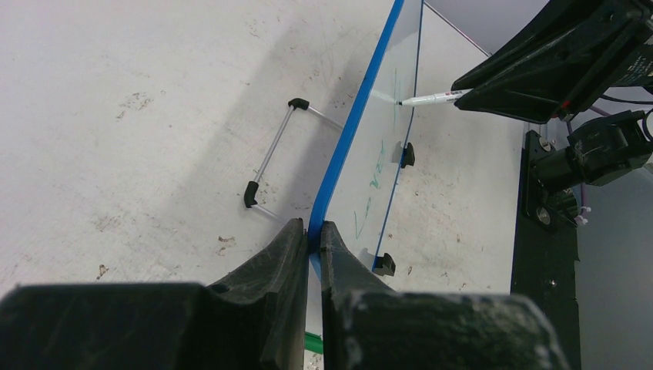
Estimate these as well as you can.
Check: the point at (203, 116) nearer than 80 centimeters to camera?
yes
Which one is farther, camera-wise: the point at (340, 32) or the point at (274, 216)?
the point at (340, 32)
Depth to the point at (277, 34), please.
43.4 centimeters
how far the point at (443, 57) from the point at (277, 34)
31.4 centimeters
